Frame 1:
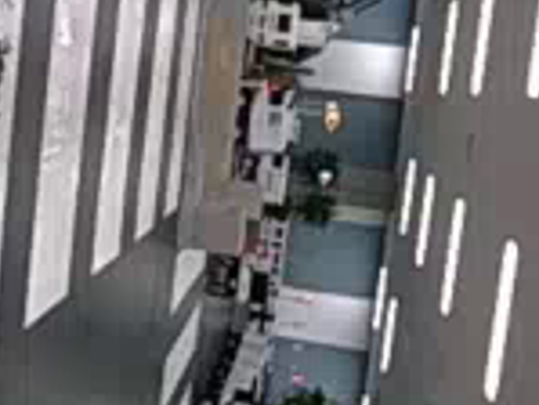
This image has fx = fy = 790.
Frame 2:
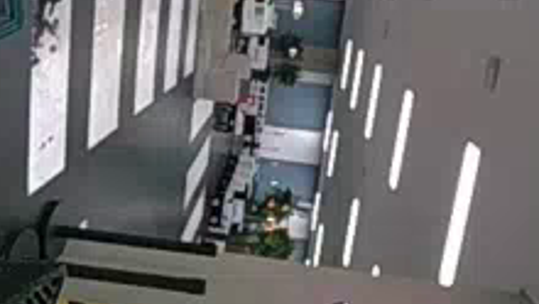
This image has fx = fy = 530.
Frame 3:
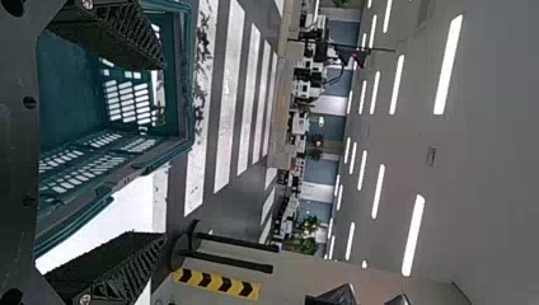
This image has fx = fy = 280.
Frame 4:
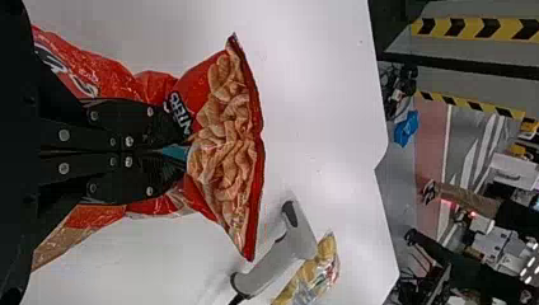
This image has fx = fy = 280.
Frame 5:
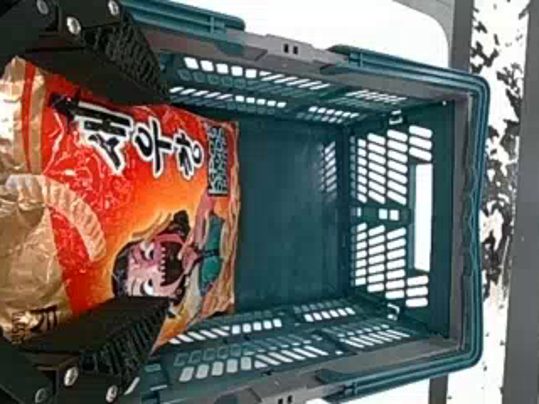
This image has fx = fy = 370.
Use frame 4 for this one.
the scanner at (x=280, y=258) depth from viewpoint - 0.42 m
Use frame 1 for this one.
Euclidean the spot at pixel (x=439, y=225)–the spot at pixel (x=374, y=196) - 4.12 m
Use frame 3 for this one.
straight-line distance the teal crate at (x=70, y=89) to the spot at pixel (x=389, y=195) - 5.80 m
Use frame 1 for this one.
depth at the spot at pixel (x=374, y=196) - 13.99 m
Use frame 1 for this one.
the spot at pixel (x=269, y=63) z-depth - 10.14 m
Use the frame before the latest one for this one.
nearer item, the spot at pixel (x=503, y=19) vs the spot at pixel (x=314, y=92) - the spot at pixel (x=314, y=92)
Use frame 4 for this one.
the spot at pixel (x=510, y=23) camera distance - 1.66 m
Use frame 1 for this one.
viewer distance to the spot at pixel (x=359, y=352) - 14.25 m
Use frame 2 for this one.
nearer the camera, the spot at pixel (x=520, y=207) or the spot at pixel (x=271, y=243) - the spot at pixel (x=520, y=207)
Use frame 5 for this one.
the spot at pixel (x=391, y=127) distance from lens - 0.32 m
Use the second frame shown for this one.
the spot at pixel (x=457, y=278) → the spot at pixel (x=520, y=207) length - 1.11 m
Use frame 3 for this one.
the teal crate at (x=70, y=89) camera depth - 0.39 m
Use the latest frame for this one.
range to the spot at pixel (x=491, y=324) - 1.64 m
